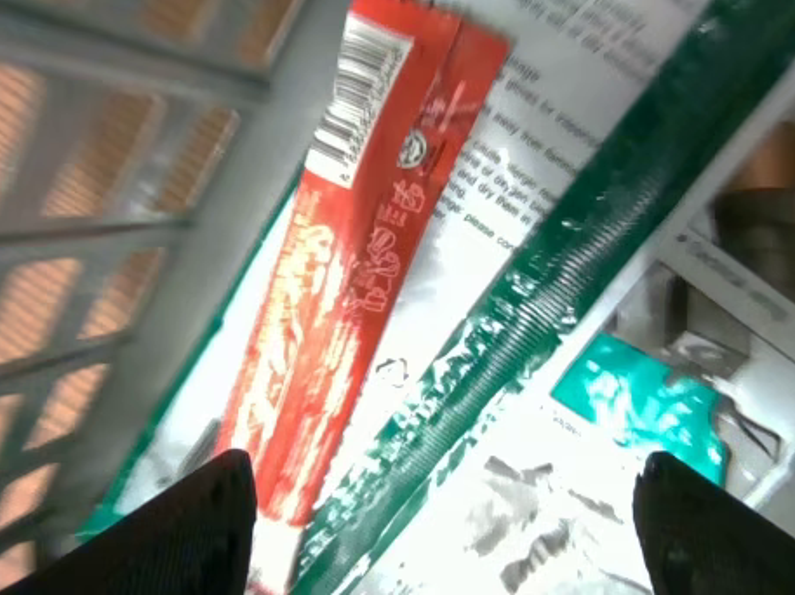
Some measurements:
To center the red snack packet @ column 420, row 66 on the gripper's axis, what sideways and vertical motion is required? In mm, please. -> 3 millimeters left, 61 millimeters up
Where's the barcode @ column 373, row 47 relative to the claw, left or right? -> left
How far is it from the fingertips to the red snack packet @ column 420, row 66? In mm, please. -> 79 millimeters
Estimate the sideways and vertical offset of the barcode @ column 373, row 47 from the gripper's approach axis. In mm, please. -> 13 millimeters left, 65 millimeters up
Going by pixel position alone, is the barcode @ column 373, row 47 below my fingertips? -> no
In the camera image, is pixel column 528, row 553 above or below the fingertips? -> below
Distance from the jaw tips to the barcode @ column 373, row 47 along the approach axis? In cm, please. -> 5.2 centimeters
